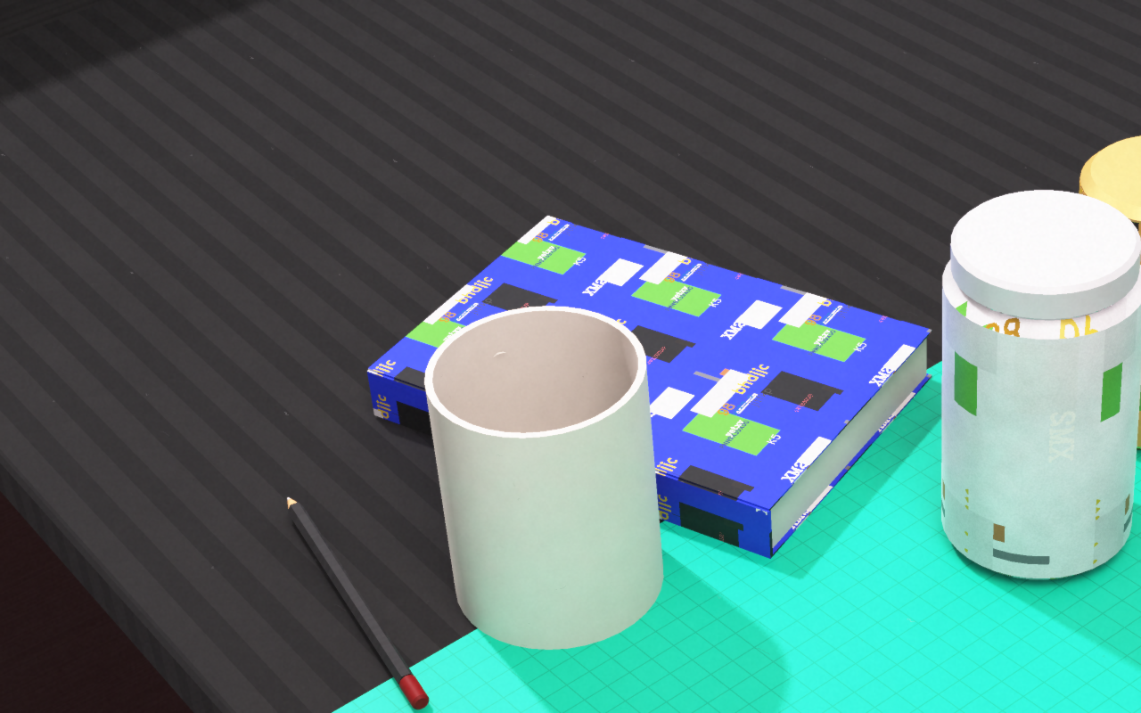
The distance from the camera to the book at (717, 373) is 106.2 cm.
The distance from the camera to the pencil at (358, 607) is 98.5 cm.
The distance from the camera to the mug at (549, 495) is 91.9 cm.
